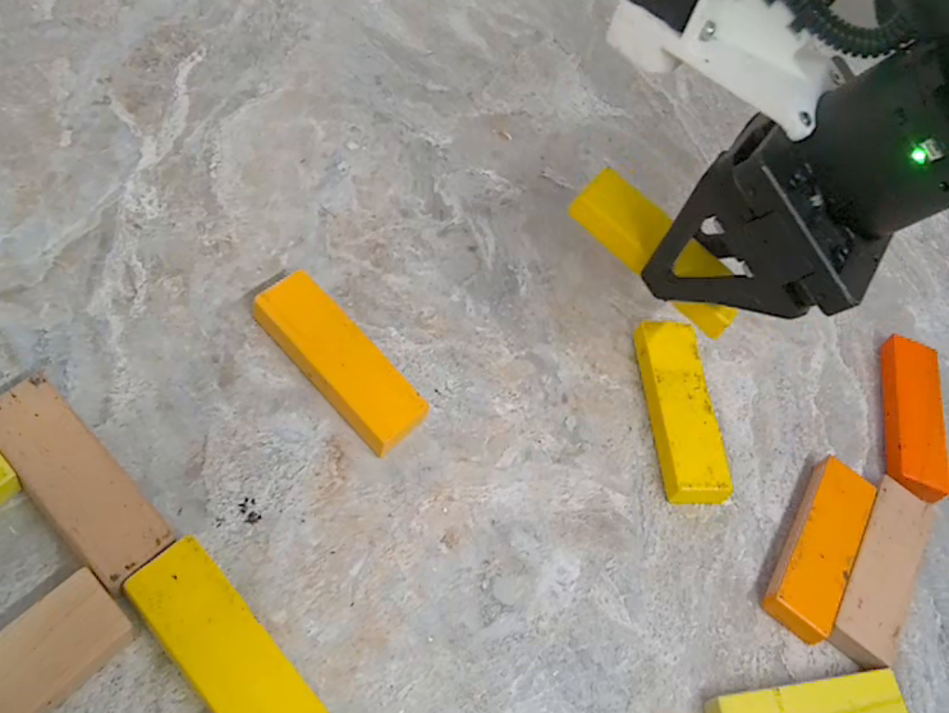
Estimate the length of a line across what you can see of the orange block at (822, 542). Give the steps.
Actual span ~ 8.5 cm
Edge pixels: (792, 631), (848, 467)
Span in pixels = sqrt((848 - 792)**2 + (631 - 467)**2) = 173 px
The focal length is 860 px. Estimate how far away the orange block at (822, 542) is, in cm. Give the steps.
Depth = focal length * actual span / span in pixels = 860 * 8.5 / 173 = 42.3 cm
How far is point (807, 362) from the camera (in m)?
0.480
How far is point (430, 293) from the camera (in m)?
0.433
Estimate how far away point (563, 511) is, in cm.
38.8
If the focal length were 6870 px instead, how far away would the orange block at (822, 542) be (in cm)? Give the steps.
Depth = focal length * actual span / span in pixels = 6870 * 8.5 / 173 = 337.5 cm
